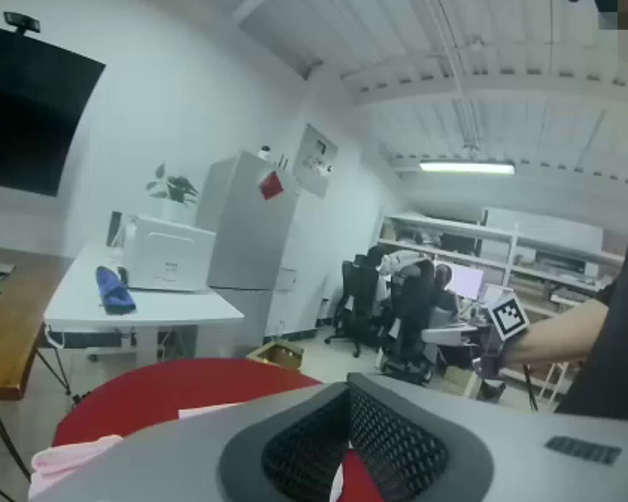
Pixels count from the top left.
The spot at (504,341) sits 28 centimeters from the camera.
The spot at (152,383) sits 38 centimeters from the camera.
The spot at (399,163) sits 342 centimeters from the camera.
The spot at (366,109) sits 240 centimeters from the camera.
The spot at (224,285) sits 136 centimeters from the camera.
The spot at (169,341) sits 150 centimeters from the camera.
